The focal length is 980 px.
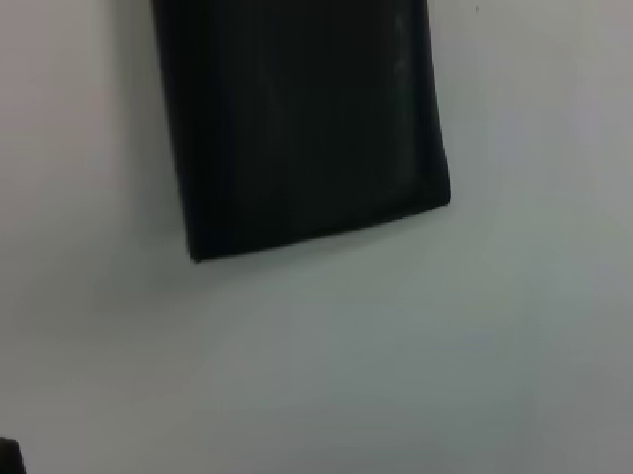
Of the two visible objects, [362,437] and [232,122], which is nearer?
[232,122]

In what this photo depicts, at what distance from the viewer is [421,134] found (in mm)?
248

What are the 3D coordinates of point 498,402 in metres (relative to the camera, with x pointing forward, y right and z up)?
(0.274, 0.052, -0.047)

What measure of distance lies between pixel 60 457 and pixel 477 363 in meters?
0.124

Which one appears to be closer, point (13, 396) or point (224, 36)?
point (224, 36)

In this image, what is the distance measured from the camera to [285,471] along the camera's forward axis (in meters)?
0.284

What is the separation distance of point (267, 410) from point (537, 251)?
0.090 m

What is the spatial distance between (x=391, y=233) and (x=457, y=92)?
43mm

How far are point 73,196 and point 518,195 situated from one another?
0.124 meters

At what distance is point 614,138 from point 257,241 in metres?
0.101

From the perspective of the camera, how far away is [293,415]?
282 millimetres

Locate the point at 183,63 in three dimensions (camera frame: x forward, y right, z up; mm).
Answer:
(245, -32, 42)

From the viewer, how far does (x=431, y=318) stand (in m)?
0.274

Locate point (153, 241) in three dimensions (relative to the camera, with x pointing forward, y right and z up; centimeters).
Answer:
(28.2, -4.6, -0.1)

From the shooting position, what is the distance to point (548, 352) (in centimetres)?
27.1

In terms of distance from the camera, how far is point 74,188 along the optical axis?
11.14 inches

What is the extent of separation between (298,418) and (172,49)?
0.356 feet

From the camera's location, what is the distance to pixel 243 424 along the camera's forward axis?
0.933ft

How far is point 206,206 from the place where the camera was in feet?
0.817

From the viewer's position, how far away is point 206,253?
0.824 ft
